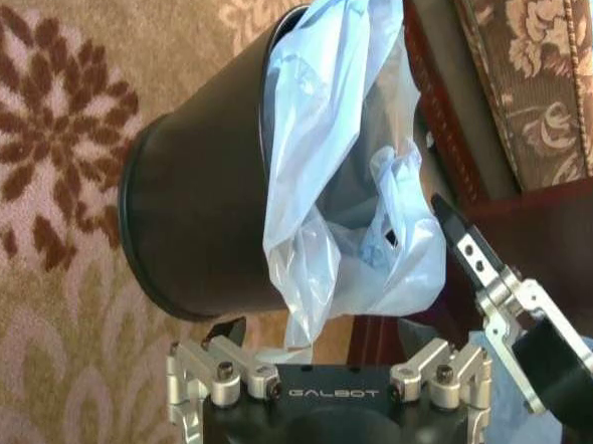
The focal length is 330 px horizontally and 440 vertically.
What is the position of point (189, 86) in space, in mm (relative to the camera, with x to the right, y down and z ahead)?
(-162, -154, 499)

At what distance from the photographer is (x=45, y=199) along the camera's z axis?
0.36 meters

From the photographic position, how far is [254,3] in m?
0.62

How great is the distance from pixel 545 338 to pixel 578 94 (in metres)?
0.80

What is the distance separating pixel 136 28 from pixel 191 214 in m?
0.26

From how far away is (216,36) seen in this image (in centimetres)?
54.6

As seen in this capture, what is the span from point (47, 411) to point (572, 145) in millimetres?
1131

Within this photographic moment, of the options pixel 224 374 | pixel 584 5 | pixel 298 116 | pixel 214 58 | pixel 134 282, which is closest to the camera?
pixel 224 374

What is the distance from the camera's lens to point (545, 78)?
29.08 inches

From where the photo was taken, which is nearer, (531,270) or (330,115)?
(330,115)

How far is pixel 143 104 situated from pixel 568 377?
49.2cm

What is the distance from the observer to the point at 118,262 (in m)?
0.40

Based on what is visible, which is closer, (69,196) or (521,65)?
(69,196)

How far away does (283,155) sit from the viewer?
0.769 ft

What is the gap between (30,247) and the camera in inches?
13.42

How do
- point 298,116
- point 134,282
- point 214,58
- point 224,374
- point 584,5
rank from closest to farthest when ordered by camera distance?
point 224,374, point 298,116, point 134,282, point 214,58, point 584,5

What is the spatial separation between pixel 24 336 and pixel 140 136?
0.20 m

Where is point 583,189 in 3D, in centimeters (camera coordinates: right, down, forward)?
(50.5, -4.3, 55.6)

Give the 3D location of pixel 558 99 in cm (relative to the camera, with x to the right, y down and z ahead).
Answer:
(63.4, -22.2, 76.6)

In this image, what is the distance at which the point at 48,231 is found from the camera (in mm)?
354

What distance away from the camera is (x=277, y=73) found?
25.4cm

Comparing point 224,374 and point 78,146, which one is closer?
point 224,374

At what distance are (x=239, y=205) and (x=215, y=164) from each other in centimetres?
3.9
